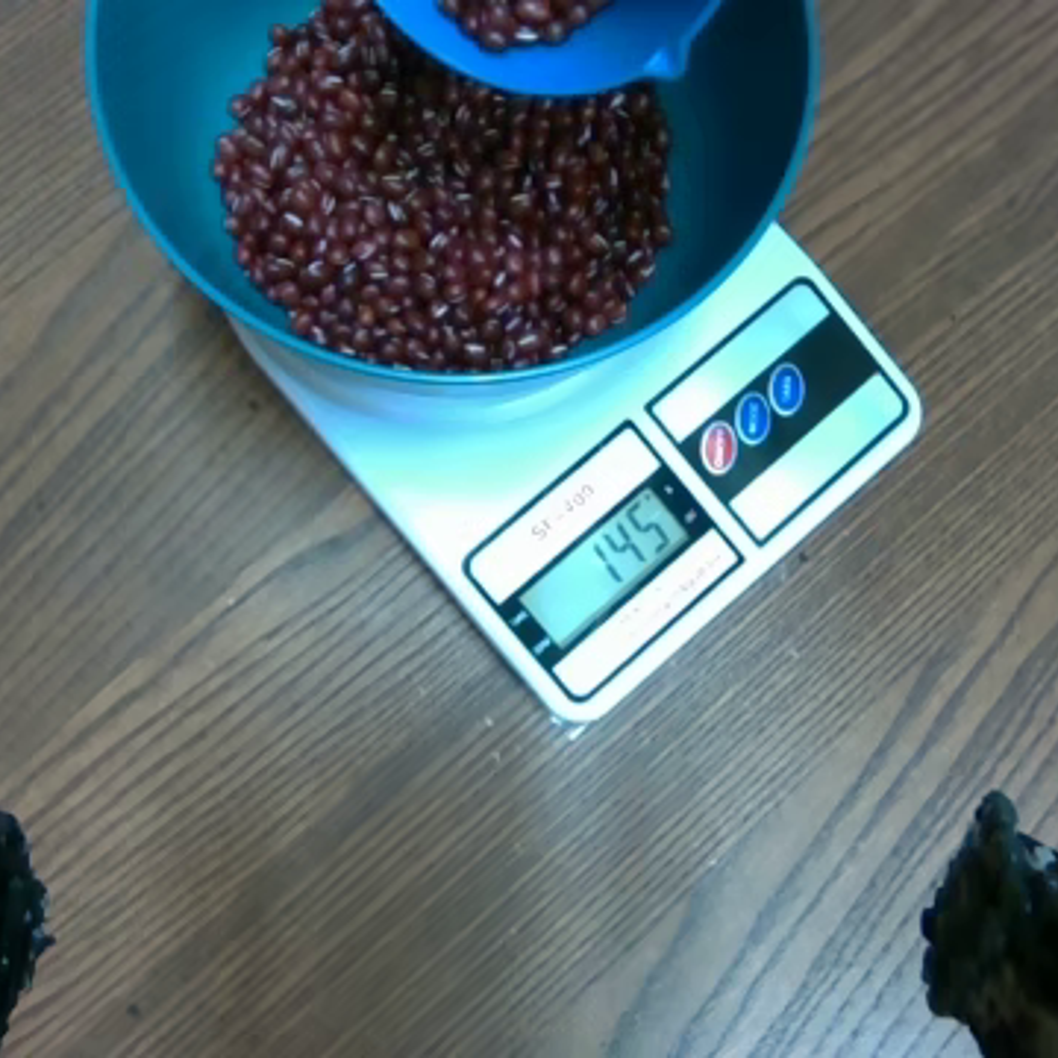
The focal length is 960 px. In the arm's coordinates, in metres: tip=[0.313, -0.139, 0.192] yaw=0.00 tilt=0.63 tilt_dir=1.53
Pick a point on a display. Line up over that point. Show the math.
Display: pixel (630, 545)
Spot straight below the gripper: (482, 757)
Offset right in the image ≈ 0.043 m
Offset up in the image ≈ 0.064 m
Image right, in the arm's axes = (cos(yaw), sin(yaw)) = (cos(0.00), sin(0.00)) = (1.000, 0.000)
Image up, in the arm's axes = (-sin(yaw), cos(yaw)) = (0.000, 1.000)
Move = offset right · image right + offset up · image up = 0.043 · (1.000, 0.000) + 0.064 · (0.000, 1.000) = (0.043, 0.064) m
New position = tip + move = (0.313, -0.139) + (0.043, 0.064) = (0.356, -0.075) m
Distance to move = √(0.043² + 0.064²) = 0.077 m
Lined up to begin with (within 0.02 m)? 0.077 ≥ 0.02, so no
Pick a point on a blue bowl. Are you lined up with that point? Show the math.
Blue bowl: pixel (171, 54)
Spot straight below the gripper: (482, 757)
Offset right in the image ≈ -0.082 m
Offset up in the image ≈ 0.178 m
Image right, in the arm's axes = (cos(yaw), sin(yaw)) = (cos(0.00), sin(0.00)) = (1.000, 0.000)
Image up, in the arm's axes = (-sin(yaw), cos(yaw)) = (0.000, 1.000)
Move = offset right · image right + offset up · image up = -0.082 · (1.000, 0.000) + 0.178 · (0.000, 1.000) = (-0.082, 0.178) m
New position = tip + move = (0.313, -0.139) + (-0.082, 0.178) = (0.231, 0.039) m
Distance to move = √((-0.082)² + 0.178²) = 0.196 m
Lined up (within 0.02 m)? 0.196 ≥ 0.02, so no
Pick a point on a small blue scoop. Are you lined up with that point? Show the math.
Small blue scoop: pixel (624, 48)
Spot straight below the gripper: (482, 757)
Offset right in the image ≈ 0.027 m
Offset up in the image ≈ 0.151 m
Image right, in the arm's axes = (cos(yaw), sin(yaw)) = (cos(0.00), sin(0.00)) = (1.000, 0.000)
Image up, in the arm's axes = (-sin(yaw), cos(yaw)) = (0.000, 1.000)
Move = offset right · image right + offset up · image up = 0.027 · (1.000, 0.000) + 0.151 · (0.000, 1.000) = (0.027, 0.151) m
New position = tip + move = (0.313, -0.139) + (0.027, 0.151) = (0.340, 0.012) m
Distance to move = √(0.027² + 0.151²) = 0.153 m
Lined up (within 0.02 m)? 0.153 ≥ 0.02, so no
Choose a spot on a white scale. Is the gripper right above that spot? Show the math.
White scale: pixel (603, 495)
Spot straight below the gripper: (482, 757)
Offset right in the image ≈ 0.035 m
Offset up in the image ≈ 0.078 m
Image right, in the arm's axes = (cos(yaw), sin(yaw)) = (cos(0.00), sin(0.00)) = (1.000, 0.000)
Image up, in the arm's axes = (-sin(yaw), cos(yaw)) = (0.000, 1.000)
Move = offset right · image right + offset up · image up = 0.035 · (1.000, 0.000) + 0.078 · (0.000, 1.000) = (0.035, 0.078) m
New position = tip + move = (0.313, -0.139) + (0.035, 0.078) = (0.348, -0.061) m
Distance to move = √(0.035² + 0.078²) = 0.085 m
Lined up (within 0.02 m)? 0.085 ≥ 0.02, so no
